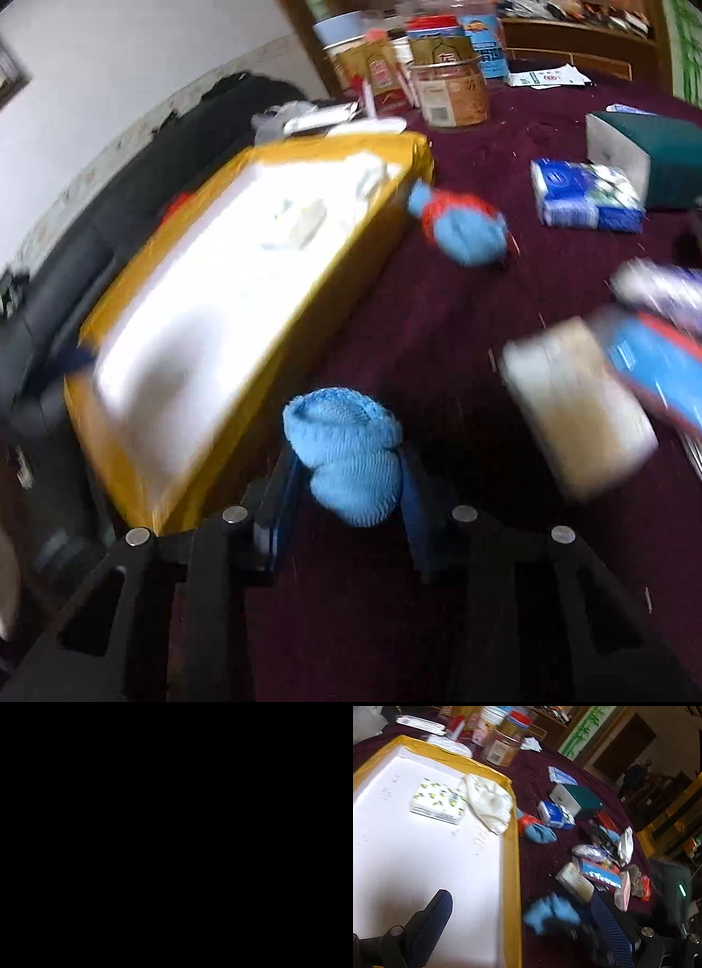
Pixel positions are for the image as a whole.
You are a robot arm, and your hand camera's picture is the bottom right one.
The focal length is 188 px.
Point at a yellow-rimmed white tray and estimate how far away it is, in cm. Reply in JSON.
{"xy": [512, 860], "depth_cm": 22.7}
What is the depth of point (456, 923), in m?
0.17
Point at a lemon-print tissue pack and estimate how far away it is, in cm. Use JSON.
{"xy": [436, 801], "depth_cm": 22.5}
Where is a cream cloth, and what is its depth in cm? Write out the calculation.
Pixel: (488, 802)
Opposite edges: (474, 813), (502, 787)
Span in pixels = √((502 − 474)² + (813 − 787)²) = 38 px
Actual span ≈ 6.0 cm
Distance = focal length × actual span ÷ span in pixels = 188 × 6.0 ÷ 38 = 29.7 cm
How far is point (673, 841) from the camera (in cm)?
173.9
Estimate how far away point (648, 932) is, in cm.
6.6
